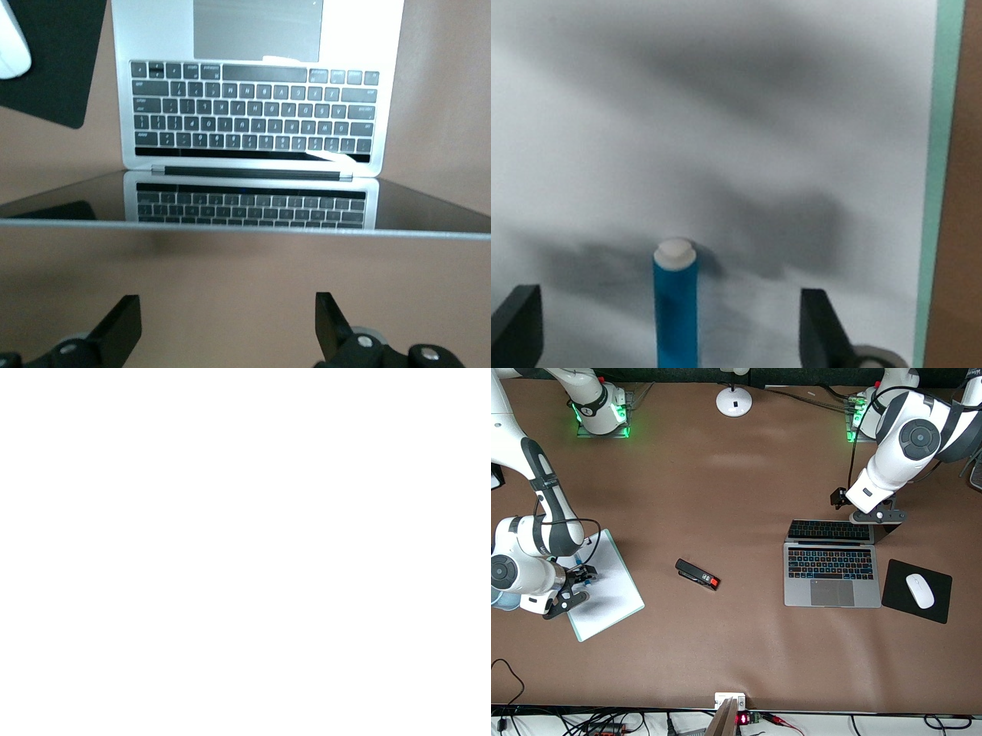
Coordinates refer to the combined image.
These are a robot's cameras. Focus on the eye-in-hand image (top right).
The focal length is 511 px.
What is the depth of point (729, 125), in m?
0.176
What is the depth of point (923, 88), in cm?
16.8
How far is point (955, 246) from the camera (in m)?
0.184
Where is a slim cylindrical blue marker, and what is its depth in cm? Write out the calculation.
Pixel: (674, 330)
Edge pixels: (656, 336), (698, 336)
Apparent size = 698 - 656 = 42 px
True size ≈ 1.5 cm
Depth = focal length * true size / apparent size = 511 * 1.5 / 42 = 18.2 cm
